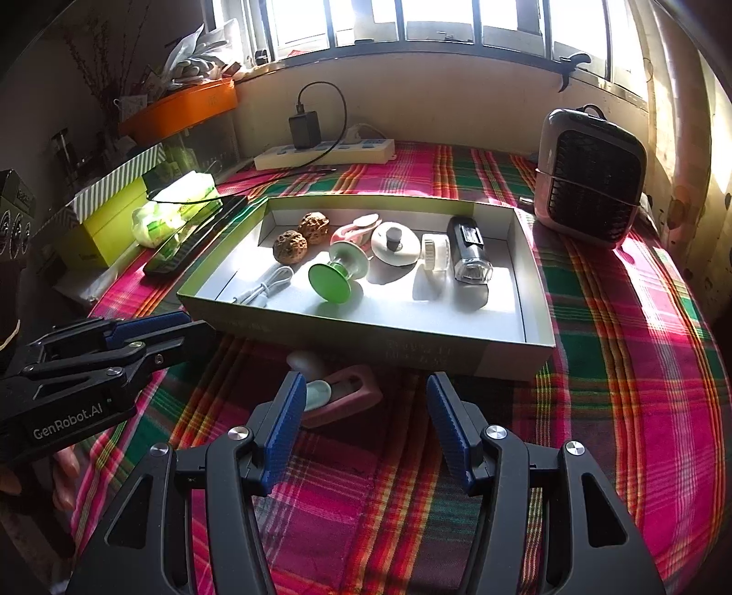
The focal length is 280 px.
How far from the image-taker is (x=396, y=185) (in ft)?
1.057

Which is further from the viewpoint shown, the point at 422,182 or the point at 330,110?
the point at 330,110

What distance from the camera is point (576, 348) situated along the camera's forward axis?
0.491ft

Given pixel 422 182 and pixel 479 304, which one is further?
pixel 422 182

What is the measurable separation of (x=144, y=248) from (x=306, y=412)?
1.268 feet

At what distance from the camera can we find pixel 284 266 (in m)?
0.235

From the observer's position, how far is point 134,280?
268 millimetres

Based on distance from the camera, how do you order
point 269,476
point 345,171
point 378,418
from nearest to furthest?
point 269,476 → point 378,418 → point 345,171

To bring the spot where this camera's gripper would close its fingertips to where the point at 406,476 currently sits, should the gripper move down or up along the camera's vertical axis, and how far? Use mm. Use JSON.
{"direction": "down", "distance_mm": 46}

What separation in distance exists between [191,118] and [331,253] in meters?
0.451

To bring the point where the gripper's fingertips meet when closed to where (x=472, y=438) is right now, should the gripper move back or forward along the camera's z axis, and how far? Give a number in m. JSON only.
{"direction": "back", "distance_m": 0.057}

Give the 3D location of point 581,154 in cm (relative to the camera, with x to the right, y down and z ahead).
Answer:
(19.6, -13.7, 16.9)

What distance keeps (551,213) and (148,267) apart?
0.447m

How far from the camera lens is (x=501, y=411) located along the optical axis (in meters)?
0.133

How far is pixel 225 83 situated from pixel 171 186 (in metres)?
0.280

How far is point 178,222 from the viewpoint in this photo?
1.046 ft

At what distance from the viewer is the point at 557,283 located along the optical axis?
19.3cm

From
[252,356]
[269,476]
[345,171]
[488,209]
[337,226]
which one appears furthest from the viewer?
[345,171]

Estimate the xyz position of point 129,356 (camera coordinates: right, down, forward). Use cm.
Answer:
(-9.8, 2.1, 8.6)

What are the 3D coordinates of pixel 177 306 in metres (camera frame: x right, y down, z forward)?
(-0.173, 0.000, 0.221)

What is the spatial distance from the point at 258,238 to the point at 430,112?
0.415 m

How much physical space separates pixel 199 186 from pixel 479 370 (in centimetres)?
42.0

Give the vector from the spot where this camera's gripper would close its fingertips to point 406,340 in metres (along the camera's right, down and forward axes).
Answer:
(0.020, -0.020, 0.008)

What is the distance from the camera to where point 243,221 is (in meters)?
0.234

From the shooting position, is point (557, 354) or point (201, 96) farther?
point (201, 96)

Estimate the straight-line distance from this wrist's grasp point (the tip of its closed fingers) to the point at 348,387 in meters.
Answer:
0.011

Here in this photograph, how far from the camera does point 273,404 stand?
0.301ft
